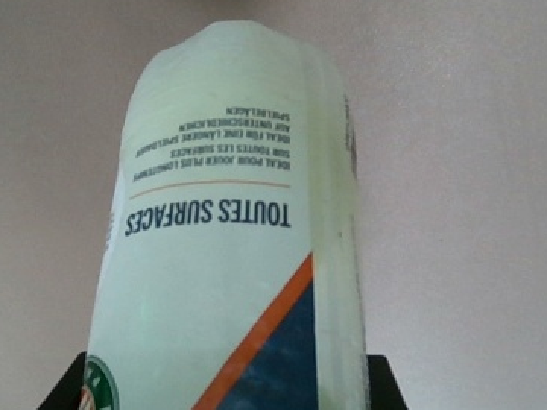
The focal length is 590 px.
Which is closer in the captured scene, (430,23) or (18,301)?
(430,23)

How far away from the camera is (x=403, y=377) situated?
0.443 meters

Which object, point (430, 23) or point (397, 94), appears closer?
point (430, 23)

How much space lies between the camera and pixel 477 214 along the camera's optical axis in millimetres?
324

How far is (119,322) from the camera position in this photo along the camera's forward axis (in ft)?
0.427

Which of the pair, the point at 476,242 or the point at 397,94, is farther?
the point at 476,242

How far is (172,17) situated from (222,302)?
0.547ft

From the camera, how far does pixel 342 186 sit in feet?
0.499

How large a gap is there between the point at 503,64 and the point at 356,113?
69 millimetres

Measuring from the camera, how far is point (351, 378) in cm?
12.8

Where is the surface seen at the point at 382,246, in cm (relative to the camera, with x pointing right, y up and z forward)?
(6.3, -2.4, 34.5)

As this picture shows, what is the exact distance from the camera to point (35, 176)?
322mm

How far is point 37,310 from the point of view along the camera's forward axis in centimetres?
40.9

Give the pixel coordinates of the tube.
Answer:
(228, 310)

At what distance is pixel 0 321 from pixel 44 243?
0.100 meters

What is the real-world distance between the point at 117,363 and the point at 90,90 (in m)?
0.187

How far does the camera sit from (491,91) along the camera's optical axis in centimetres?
27.0

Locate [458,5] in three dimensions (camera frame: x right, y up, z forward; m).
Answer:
(0.077, 0.083, 0.242)
